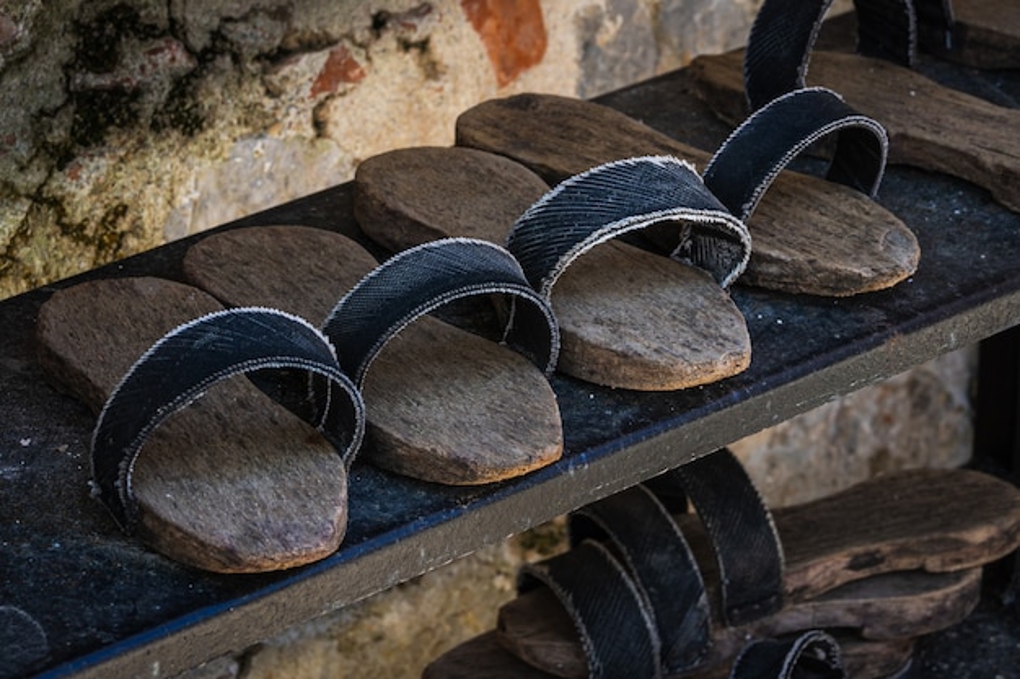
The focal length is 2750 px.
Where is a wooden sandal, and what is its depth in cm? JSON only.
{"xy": [763, 199], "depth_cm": 131.3}
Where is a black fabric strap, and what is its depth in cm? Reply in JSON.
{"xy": [202, 370], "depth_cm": 107.5}
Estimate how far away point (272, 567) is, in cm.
107.7
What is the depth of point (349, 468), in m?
1.14
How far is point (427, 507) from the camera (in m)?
1.12
